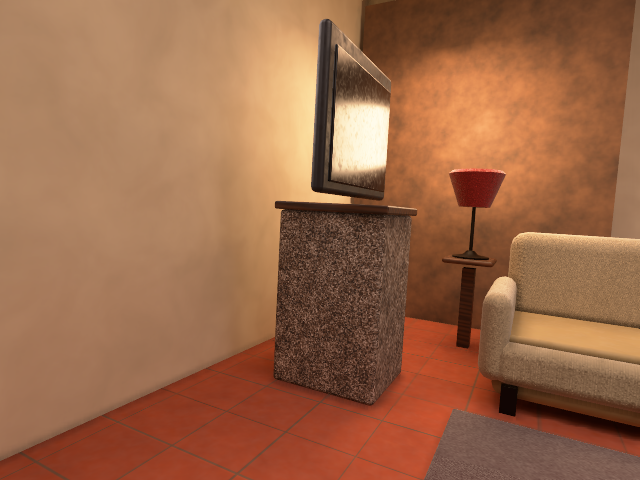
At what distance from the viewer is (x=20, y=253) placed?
134.7 centimetres

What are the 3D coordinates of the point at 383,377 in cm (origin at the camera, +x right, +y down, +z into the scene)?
(30.7, 66.5, 196.0)

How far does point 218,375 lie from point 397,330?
96.1 centimetres

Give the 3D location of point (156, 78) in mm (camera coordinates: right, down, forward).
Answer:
(-712, -703, 1765)

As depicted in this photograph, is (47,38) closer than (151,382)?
Yes

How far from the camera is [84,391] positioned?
158.7 centimetres

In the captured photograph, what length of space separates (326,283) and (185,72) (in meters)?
1.20

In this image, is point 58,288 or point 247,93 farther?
point 247,93

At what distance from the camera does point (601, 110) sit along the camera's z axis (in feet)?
9.26

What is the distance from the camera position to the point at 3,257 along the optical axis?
4.280ft

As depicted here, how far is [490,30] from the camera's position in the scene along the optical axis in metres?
3.12

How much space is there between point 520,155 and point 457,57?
0.94 metres

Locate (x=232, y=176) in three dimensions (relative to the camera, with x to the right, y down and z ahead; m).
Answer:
(-0.488, -0.354, 2.262)

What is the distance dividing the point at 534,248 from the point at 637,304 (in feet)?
1.83

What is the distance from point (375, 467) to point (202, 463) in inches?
23.51

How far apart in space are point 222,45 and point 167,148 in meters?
0.68

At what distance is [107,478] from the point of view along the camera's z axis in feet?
4.22

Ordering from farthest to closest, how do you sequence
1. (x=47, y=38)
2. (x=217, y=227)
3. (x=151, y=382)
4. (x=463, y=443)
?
(x=217, y=227) → (x=151, y=382) → (x=463, y=443) → (x=47, y=38)

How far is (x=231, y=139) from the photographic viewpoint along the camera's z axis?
7.316ft

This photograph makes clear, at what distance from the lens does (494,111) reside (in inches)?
123.44

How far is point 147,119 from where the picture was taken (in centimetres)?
174.2

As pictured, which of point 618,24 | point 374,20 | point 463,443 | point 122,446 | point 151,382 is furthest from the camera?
point 374,20
